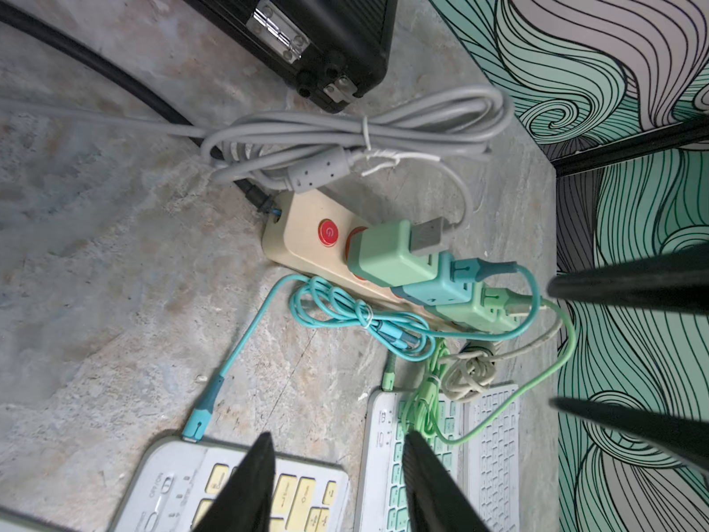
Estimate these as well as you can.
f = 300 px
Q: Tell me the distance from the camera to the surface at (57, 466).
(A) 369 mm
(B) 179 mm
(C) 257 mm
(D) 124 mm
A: (D)
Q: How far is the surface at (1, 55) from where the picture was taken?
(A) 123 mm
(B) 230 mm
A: (A)
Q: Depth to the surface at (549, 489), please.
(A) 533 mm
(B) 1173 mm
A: (A)
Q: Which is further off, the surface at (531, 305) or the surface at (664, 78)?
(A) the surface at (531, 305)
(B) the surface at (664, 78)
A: (B)
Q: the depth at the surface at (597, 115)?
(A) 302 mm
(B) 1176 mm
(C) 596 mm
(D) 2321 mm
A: (C)
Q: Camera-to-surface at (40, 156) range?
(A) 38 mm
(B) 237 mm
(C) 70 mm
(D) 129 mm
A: (D)
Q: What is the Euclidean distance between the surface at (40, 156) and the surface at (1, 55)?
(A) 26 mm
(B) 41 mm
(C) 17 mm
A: (B)
